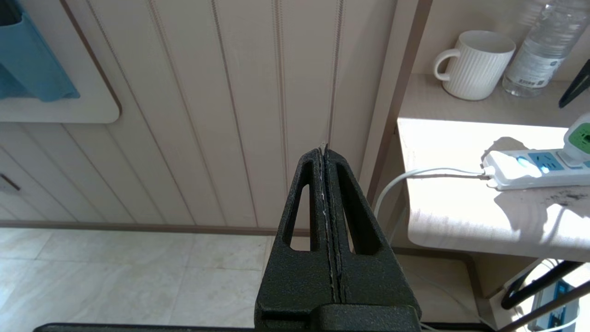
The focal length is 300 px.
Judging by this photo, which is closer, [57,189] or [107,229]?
[57,189]

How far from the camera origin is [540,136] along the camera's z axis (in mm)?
481

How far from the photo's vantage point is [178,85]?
0.70m

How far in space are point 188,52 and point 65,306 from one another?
98.1 centimetres

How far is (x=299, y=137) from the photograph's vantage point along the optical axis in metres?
0.79

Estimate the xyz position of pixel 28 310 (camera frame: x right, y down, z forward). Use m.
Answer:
(-0.910, 0.470, 1.023)

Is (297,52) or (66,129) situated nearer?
(297,52)

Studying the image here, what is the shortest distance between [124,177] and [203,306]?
490mm

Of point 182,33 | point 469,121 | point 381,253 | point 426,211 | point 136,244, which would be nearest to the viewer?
point 381,253

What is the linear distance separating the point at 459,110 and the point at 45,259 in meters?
1.45

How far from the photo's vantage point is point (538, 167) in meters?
0.41

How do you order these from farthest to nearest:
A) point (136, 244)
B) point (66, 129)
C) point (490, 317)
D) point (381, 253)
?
point (136, 244) → point (490, 317) → point (66, 129) → point (381, 253)

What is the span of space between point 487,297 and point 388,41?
3.069 ft

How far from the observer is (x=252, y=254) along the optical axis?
3.598ft

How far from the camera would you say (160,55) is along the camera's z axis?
644 mm

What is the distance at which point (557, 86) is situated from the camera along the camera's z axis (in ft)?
1.89

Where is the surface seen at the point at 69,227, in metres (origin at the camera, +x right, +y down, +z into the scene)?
(-0.911, 0.223, 1.203)

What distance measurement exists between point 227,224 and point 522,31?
996 millimetres

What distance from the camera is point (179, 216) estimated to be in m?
1.09

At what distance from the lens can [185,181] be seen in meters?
0.95

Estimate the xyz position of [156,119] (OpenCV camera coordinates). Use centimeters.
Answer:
(-36.0, -13.6, 77.2)

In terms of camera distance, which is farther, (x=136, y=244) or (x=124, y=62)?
(x=136, y=244)

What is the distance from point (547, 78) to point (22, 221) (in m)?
1.71
